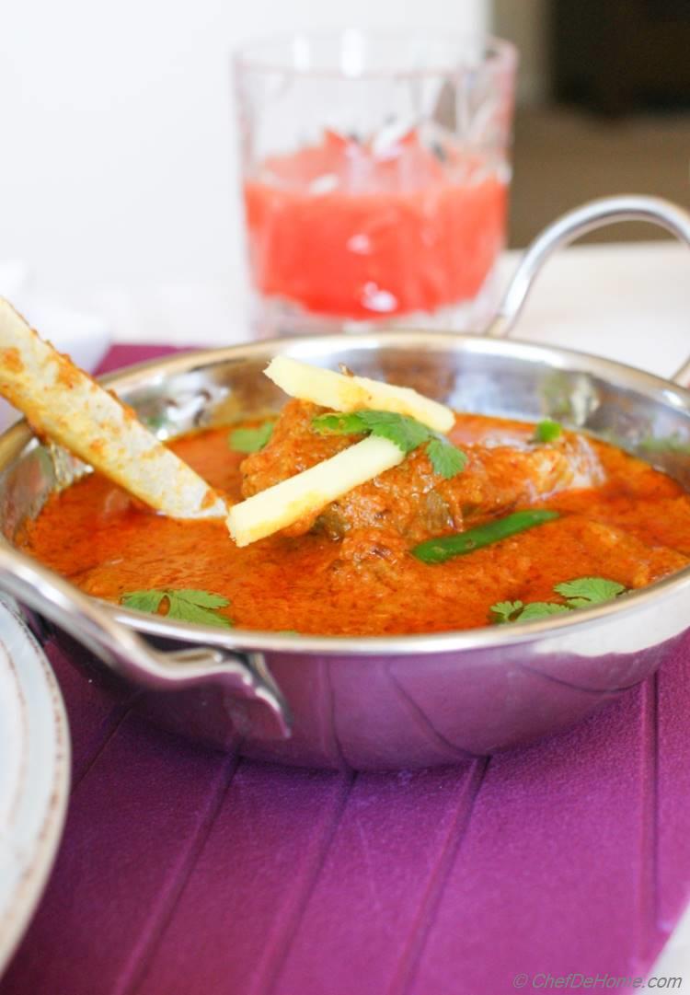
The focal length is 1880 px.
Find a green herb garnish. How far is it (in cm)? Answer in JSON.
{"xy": [396, 434], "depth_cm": 37.4}
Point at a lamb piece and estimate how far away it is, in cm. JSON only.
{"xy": [418, 481], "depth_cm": 38.0}
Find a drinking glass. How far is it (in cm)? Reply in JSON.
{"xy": [374, 176], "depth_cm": 57.6}
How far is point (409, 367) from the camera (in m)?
0.451
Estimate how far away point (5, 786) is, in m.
0.294
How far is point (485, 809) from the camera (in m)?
0.333
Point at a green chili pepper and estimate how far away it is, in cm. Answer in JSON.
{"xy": [480, 536], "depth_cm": 38.2}
